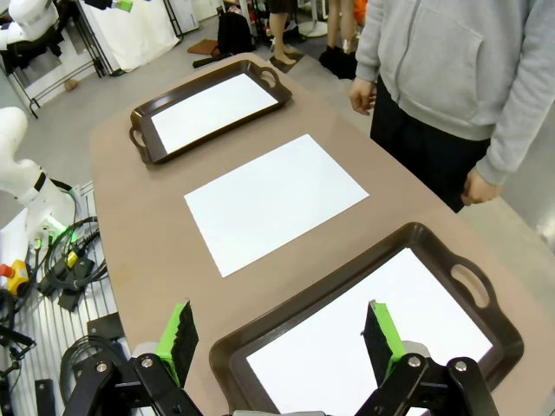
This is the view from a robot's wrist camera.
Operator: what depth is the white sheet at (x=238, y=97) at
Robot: 786 mm
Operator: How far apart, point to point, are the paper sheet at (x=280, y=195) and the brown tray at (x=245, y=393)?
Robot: 349 mm
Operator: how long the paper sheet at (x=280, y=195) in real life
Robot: 291 mm
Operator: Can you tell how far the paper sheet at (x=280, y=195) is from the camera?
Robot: 579 mm
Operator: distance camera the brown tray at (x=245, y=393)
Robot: 384 mm
